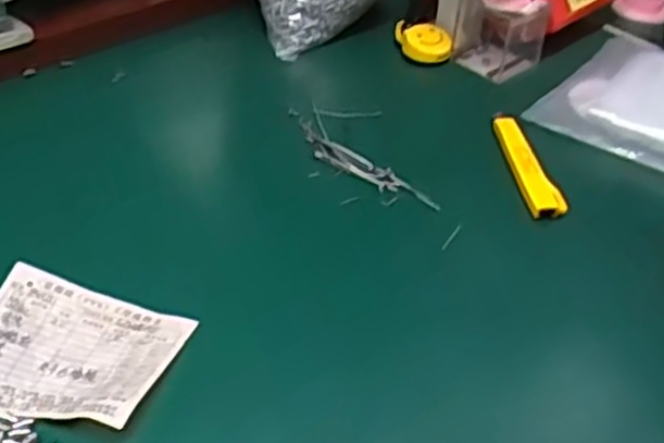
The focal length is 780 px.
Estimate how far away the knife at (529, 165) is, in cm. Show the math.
Edge pixels: (497, 115), (555, 218)
Actual size across the line of sight ~ 8.5 cm
Size in the image = sqrt((555 - 497)**2 + (218 - 115)**2) = 118 px
Distance from the camera = focal length * actual size / size in the image = 780 * 8.5 / 118 = 56.2 cm
